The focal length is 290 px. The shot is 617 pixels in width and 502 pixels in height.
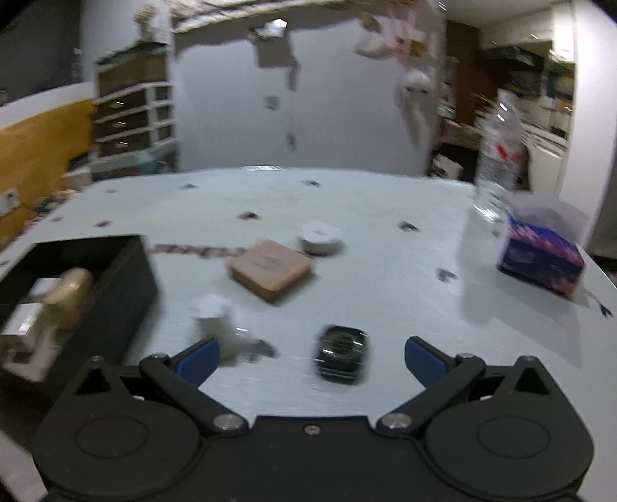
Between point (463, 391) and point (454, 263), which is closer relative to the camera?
point (463, 391)

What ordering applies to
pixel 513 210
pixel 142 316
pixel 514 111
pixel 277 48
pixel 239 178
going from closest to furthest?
pixel 142 316, pixel 513 210, pixel 514 111, pixel 239 178, pixel 277 48

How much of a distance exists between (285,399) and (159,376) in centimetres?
12.6

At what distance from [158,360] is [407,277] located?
0.259 metres

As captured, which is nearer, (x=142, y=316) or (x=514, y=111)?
(x=142, y=316)

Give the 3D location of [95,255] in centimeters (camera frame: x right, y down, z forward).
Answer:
(-23.4, -1.3, 23.9)

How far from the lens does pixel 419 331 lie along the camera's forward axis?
228 mm

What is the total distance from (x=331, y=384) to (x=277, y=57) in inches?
45.20

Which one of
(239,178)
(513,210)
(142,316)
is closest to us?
(142,316)

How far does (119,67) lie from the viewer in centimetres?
75.4

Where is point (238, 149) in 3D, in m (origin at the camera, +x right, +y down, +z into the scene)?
(-0.327, -0.504, 1.127)

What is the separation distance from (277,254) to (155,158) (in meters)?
1.017

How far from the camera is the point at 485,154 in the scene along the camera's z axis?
386 millimetres

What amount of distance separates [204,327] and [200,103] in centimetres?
118.5

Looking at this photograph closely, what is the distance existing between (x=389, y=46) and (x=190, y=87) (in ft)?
2.725

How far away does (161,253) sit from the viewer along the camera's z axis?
32.7 cm

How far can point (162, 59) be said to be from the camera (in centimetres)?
84.9

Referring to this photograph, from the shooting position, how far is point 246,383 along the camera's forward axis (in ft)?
0.617

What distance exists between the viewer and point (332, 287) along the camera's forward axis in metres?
0.277

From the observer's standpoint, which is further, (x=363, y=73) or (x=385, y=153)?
(x=385, y=153)

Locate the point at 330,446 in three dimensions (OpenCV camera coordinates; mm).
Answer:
(3, 35, 49)

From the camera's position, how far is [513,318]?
234 millimetres

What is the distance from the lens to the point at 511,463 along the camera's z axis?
3.5 cm
